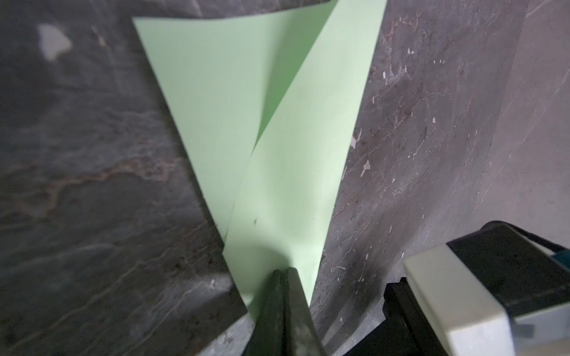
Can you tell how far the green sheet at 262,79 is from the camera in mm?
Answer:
67 mm
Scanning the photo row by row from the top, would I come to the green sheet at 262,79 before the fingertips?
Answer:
yes
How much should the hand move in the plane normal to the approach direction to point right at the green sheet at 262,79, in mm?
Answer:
6 mm left, 83 mm up
